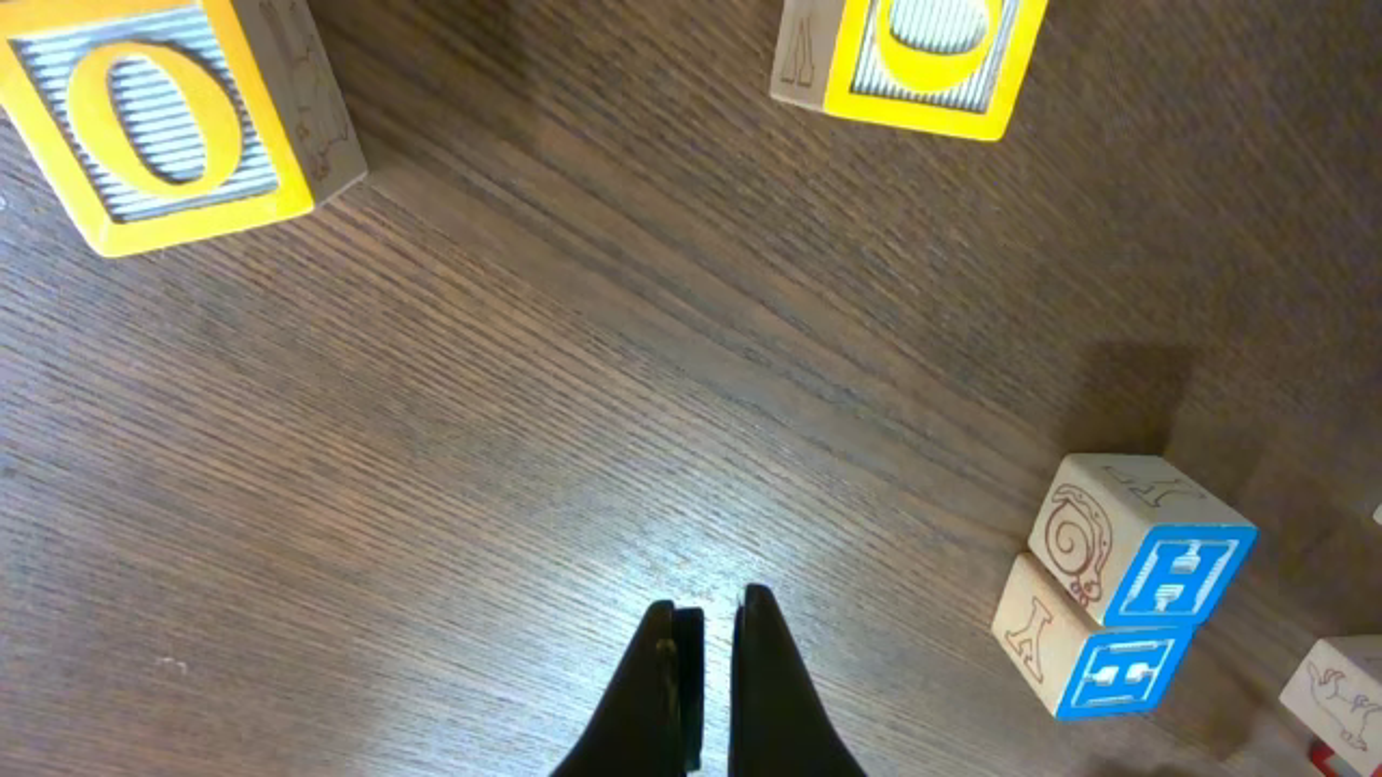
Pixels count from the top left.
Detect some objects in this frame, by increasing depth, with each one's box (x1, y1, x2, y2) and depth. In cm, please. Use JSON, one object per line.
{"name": "yellow letter block", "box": [0, 0, 367, 257], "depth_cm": 9.0}
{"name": "yellow letter block", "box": [771, 0, 1047, 140], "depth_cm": 10.2}
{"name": "blue letter block", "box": [1103, 524, 1257, 628], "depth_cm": 16.0}
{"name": "blue letter block", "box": [1056, 628, 1194, 721], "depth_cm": 17.4}

